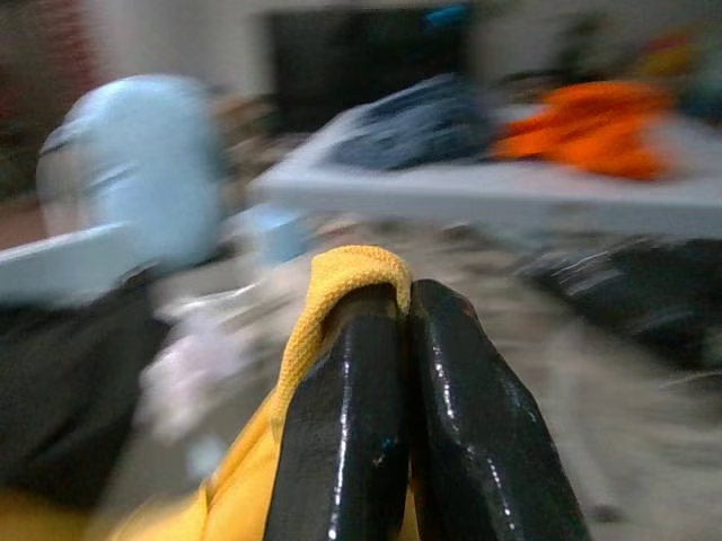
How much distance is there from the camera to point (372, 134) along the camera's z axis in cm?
74.3

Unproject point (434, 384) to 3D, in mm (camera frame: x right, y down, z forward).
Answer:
(9, 16, 62)

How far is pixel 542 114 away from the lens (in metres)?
0.767

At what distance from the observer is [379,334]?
7.0 cm

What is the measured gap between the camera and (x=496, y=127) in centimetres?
76.4

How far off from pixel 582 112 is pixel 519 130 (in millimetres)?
99

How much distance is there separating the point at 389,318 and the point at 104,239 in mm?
848

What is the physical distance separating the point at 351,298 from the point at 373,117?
0.721 meters

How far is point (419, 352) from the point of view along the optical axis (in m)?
0.070

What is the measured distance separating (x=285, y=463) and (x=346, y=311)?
0.025 m

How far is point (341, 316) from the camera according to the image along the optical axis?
0.075 meters

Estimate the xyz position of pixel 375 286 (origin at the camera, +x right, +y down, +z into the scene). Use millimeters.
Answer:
(2, 3, 82)

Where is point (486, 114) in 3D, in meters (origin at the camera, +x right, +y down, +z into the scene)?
(0.201, -0.258, 0.756)

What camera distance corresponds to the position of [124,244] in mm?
807

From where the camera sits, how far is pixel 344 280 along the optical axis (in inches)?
3.18

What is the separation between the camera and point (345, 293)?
0.262 ft
